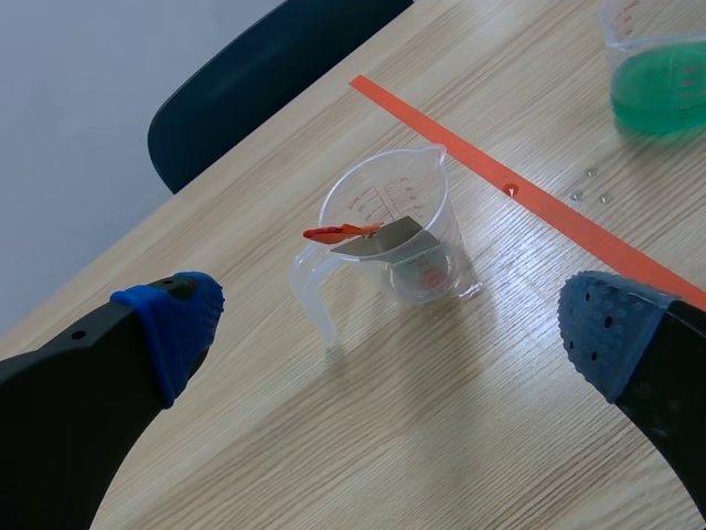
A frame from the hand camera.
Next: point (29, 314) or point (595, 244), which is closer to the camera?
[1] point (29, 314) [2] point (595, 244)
2
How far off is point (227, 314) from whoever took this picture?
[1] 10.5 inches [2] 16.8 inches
2
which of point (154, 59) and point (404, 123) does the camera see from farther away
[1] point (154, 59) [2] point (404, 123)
1
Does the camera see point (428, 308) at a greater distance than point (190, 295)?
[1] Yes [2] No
1
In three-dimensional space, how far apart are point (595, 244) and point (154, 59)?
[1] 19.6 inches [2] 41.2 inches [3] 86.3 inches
2
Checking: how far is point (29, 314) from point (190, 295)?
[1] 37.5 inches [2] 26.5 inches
2
